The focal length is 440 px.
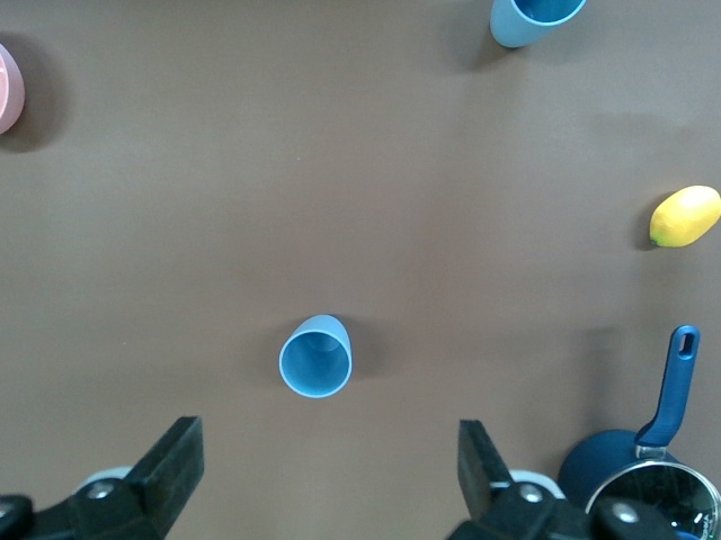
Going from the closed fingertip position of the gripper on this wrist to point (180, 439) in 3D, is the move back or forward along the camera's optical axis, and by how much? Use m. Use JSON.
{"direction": "back", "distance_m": 0.032}

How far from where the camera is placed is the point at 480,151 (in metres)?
0.525

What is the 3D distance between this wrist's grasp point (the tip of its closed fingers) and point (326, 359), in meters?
0.390

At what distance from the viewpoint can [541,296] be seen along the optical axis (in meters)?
0.557

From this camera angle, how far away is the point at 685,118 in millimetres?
517

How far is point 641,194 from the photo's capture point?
53.3 centimetres

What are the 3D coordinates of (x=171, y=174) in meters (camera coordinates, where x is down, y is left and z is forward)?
(-0.119, 0.235, 0.532)

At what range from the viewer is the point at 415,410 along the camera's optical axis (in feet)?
1.926

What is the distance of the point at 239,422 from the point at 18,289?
334 millimetres

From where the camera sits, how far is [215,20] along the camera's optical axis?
19.68 inches

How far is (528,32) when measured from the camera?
434 mm

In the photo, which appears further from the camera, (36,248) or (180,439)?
(36,248)

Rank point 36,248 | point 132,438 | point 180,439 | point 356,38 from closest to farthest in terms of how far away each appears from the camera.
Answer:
point 180,439
point 356,38
point 36,248
point 132,438

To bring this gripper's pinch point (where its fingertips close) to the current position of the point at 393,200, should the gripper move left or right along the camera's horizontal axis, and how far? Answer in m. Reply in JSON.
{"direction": "right", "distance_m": 0.048}

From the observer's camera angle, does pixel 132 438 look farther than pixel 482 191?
Yes

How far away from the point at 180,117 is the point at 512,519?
54.9 centimetres

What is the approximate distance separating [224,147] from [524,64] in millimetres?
369

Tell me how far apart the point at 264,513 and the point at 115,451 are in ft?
0.738

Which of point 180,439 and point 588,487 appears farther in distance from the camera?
point 588,487

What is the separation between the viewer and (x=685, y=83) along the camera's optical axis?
0.510m

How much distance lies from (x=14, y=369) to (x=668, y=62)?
2.989 ft

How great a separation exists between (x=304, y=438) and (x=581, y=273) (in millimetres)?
425

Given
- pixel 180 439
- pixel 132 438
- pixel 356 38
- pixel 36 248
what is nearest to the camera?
pixel 180 439

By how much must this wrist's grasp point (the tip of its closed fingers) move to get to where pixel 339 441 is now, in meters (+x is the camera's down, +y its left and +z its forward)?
(0.173, 0.022, 0.432)

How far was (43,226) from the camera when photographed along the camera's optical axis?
0.544m

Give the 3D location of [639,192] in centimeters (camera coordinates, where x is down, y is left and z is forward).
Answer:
(-9.7, -34.1, 53.3)

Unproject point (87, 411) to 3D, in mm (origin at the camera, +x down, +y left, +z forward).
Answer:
(191, 377, 589)
